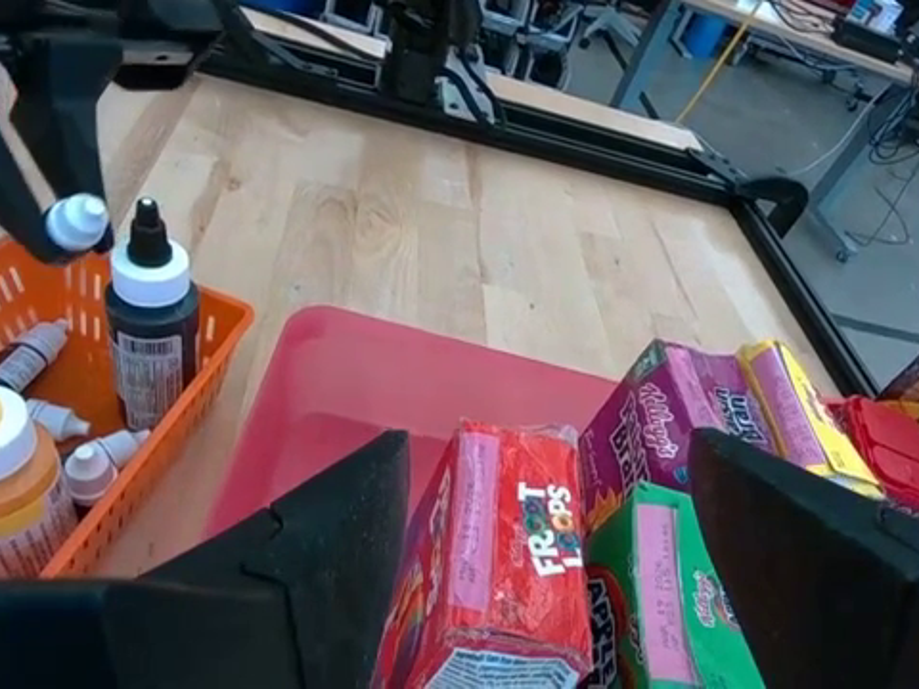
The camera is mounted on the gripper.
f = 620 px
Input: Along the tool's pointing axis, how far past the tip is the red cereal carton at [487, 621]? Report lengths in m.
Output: 0.026m
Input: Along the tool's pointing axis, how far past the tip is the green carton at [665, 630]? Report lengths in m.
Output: 0.036m
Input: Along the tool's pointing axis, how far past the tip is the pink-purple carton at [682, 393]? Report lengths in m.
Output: 0.124m
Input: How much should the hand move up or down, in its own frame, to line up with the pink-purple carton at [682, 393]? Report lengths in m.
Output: Down by 0.046m
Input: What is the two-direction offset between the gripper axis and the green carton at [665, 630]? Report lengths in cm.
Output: Right by 3.8cm and down by 7.8cm
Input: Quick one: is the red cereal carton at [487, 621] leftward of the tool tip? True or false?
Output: True
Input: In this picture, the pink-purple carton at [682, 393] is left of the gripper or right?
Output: Right
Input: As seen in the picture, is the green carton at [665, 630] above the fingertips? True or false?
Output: False
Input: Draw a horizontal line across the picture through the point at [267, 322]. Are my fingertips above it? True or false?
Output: False
